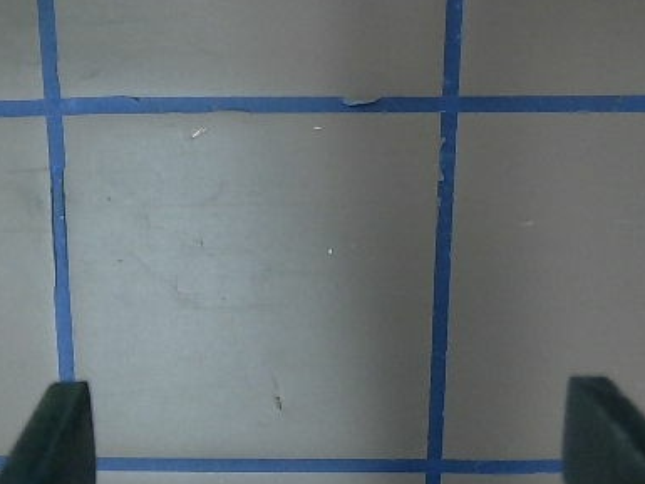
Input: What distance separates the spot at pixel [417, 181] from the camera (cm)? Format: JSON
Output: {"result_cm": 48}
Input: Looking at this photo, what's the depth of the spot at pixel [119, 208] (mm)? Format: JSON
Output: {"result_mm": 478}
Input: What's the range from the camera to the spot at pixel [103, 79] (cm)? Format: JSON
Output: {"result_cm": 46}
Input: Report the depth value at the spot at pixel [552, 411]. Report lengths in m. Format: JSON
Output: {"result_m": 0.53}
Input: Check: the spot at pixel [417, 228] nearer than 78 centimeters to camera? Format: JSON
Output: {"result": true}
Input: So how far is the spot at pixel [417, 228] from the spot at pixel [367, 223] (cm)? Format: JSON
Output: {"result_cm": 3}
